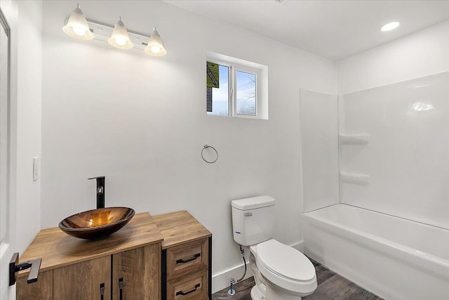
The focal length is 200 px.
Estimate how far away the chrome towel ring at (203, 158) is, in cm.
187.8
